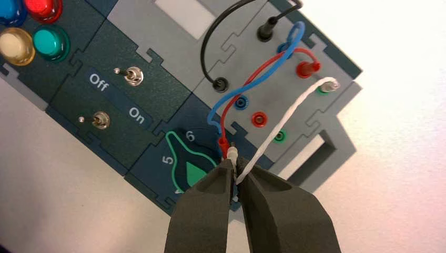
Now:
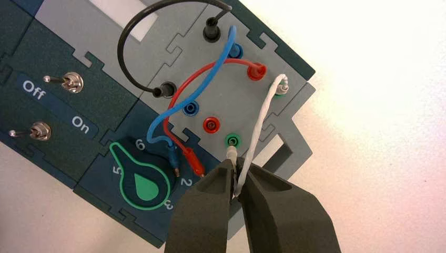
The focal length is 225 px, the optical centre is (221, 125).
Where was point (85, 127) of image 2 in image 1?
[141, 117]
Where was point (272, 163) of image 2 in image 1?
[315, 158]
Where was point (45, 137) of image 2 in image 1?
[104, 126]
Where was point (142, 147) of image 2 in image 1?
[192, 139]
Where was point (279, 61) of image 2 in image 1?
[326, 60]
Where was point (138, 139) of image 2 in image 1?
[188, 131]
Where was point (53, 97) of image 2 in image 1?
[115, 89]
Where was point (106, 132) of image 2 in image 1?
[159, 123]
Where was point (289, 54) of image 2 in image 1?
[337, 53]
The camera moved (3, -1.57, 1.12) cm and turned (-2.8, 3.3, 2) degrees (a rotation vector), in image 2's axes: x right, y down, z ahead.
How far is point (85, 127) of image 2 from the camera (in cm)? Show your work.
Match in image 1: (141, 117)
Lens distortion: small
Without the rotation = (141, 117) rotated by (2.8, -3.3, -2) degrees = (125, 109)
Disparity in x = 125 − 85 = 40 px
Pixels from centre = 125 − 221 = -96 px
Depth = (focal length × move right − pixels from centre × move ahead) ÷ disparity = (225 × 3 − (-96) × 1.12) ÷ 40 = (675 − (-107.52)) ÷ 40 = 782.52 ÷ 40 = 19.6 cm
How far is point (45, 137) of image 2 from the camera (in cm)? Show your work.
Match in image 1: (104, 126)
Lens distortion: small
Without the rotation = (104, 126) rotated by (2.8, -3.3, -2) degrees = (87, 119)
Disparity in x = 87 − 45 = 42 px
Pixels from centre = 87 − 221 = -134 px
Depth = (focal length × move right − pixels from centre × move ahead) ÷ disparity = (225 × 3 − (-134) × 1.12) ÷ 42 = (675 − (-150.08)) ÷ 42 = 825.08 ÷ 42 = 19.6 cm
